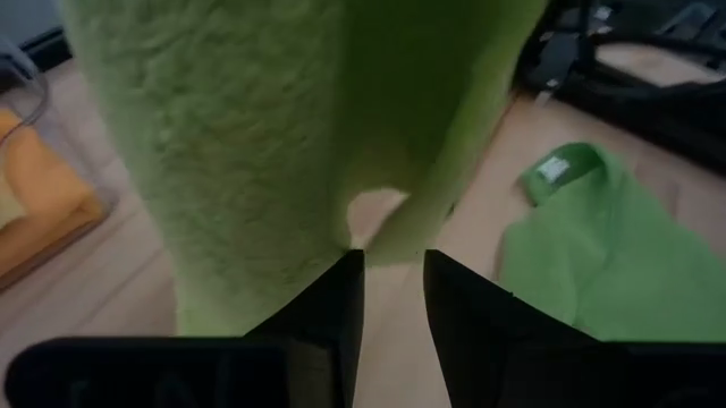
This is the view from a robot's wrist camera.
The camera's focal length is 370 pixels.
How far are the tips of the gripper jaws from the white tag near (556, 166) (cm)?
=> about 28.7 cm
gripper to the yellow cloth near (57, 197): go left or go right?
=> left
How far must the end effector move forward until its tips are level with the yellow cloth near (57, 197) (cm)?
=> about 13.8 cm
